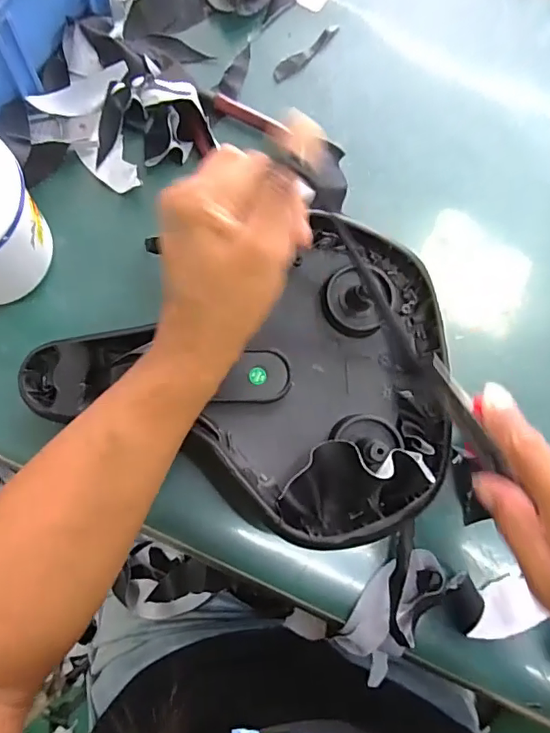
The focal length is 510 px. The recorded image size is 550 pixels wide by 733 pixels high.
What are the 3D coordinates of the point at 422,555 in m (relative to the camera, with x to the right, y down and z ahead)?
(0.090, 0.119, 0.338)

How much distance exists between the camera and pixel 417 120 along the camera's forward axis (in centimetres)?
40.6

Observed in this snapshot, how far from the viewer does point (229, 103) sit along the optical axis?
0.372 meters

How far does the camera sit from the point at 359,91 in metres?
0.402

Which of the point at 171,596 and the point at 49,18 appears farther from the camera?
the point at 171,596

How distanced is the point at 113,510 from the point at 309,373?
13.8cm

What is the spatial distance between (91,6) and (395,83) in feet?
0.773

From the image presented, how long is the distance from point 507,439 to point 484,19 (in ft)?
1.187

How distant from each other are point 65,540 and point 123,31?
36.1cm

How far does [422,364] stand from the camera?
324 millimetres

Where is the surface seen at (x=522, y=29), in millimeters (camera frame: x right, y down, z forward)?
(192, -268, 437)

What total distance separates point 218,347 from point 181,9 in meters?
0.310

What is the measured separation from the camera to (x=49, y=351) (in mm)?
295

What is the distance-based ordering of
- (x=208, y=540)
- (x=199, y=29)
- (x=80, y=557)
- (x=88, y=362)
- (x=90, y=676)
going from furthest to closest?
(x=90, y=676), (x=199, y=29), (x=208, y=540), (x=88, y=362), (x=80, y=557)

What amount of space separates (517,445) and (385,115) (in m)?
0.269

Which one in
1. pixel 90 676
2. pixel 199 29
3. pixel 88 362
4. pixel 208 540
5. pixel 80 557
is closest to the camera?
pixel 80 557

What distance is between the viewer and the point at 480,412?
288 mm

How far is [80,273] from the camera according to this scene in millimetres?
351

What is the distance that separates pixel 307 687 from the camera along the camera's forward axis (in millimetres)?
501

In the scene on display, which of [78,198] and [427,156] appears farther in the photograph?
[427,156]

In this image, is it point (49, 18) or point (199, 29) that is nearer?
point (49, 18)

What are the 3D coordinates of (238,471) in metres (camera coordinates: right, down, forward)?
(-0.022, 0.057, 0.275)

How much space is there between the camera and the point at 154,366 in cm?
23.8
